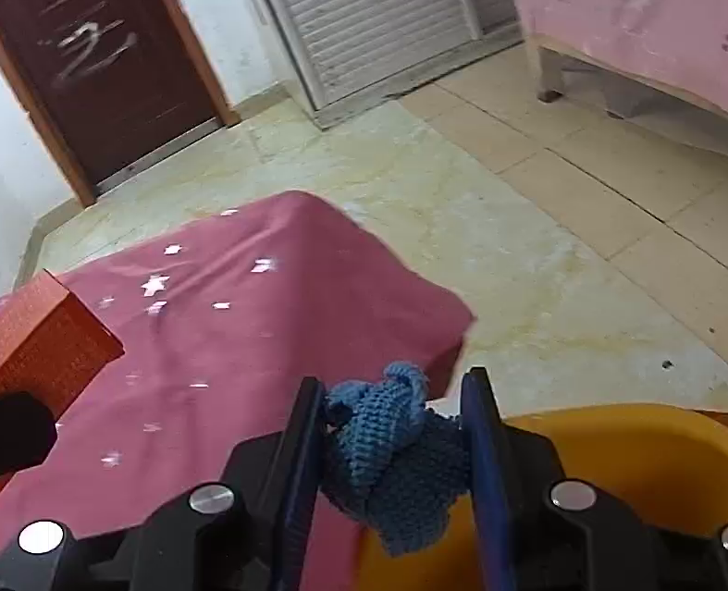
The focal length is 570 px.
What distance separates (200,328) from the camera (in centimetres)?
26.6

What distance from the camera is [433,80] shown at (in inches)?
88.25

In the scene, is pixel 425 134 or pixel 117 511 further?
pixel 425 134

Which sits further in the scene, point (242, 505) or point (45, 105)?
point (45, 105)

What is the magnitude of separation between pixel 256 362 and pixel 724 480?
0.243 m

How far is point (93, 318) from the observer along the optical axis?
0.422ft

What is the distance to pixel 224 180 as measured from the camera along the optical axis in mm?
2240

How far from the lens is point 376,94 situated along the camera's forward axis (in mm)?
2212

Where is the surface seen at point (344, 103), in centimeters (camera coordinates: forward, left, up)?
(219.8, 8.3, 77.3)

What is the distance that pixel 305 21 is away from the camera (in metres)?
1.957

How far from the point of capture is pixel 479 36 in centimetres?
220.1

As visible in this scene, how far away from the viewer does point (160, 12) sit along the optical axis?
7.510 ft

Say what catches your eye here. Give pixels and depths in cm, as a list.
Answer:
- blue knitted wad (397,463): 10.5 cm
- yellow bin (619,452): 28.4 cm

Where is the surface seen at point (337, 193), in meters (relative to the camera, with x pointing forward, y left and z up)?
(1.856, 0.090, 0.335)

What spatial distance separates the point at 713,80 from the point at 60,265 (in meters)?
2.488

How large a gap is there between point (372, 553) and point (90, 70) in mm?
2709

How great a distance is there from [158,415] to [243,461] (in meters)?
0.155

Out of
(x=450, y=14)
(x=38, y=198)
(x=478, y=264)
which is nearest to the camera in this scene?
(x=478, y=264)
